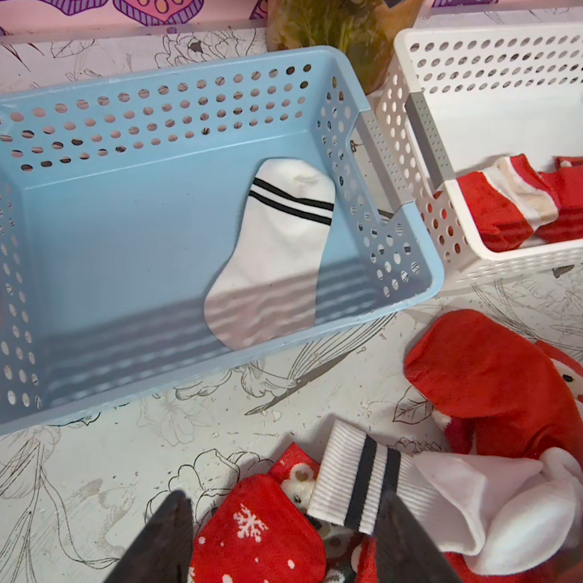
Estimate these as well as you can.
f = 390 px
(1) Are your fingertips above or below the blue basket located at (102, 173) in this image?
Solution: below
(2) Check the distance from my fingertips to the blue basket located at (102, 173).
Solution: 33.5 cm
